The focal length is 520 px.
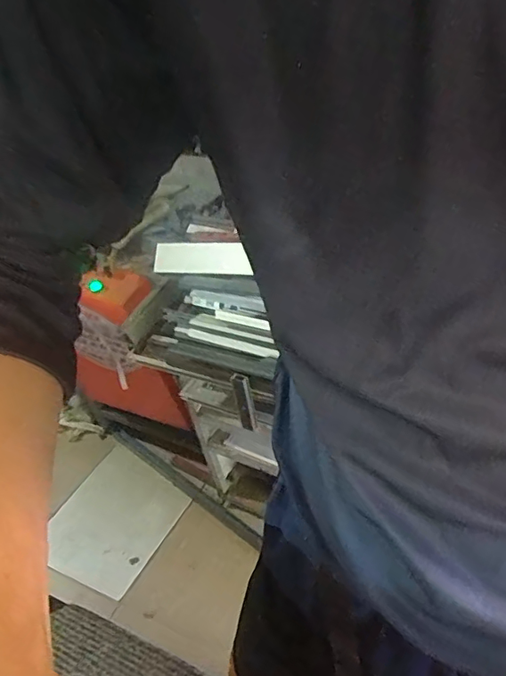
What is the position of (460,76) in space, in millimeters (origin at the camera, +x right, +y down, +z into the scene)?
(61, -75, 164)

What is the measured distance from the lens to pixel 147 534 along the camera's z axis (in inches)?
60.80

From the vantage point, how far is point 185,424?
185.6 cm

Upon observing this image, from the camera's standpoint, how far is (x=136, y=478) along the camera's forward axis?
5.483 ft

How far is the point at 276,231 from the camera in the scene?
0.759 feet

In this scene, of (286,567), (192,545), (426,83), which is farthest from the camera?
(192,545)

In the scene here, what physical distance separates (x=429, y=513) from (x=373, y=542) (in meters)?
0.043

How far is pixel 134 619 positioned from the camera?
1.330 m

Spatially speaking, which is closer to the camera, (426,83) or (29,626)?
(426,83)

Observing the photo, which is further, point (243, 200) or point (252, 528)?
point (252, 528)

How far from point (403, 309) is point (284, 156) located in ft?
0.244

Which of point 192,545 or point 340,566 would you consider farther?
point 192,545

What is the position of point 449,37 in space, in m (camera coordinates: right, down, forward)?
(0.057, -0.084, 0.161)

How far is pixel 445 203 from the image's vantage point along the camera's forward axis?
0.185m

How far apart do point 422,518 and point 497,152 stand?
16.4cm

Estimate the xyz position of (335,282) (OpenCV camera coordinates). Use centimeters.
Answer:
(3.5, -2.2, 22.7)

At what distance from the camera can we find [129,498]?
5.316 feet

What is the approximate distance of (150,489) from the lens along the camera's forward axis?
5.433 ft

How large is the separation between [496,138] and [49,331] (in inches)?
10.02

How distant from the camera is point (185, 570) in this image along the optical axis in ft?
4.794

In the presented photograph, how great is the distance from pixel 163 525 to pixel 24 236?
4.770 ft

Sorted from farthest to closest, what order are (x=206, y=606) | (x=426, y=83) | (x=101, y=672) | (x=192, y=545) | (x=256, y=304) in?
(x=192, y=545)
(x=206, y=606)
(x=256, y=304)
(x=101, y=672)
(x=426, y=83)

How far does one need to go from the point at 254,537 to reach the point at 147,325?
781mm
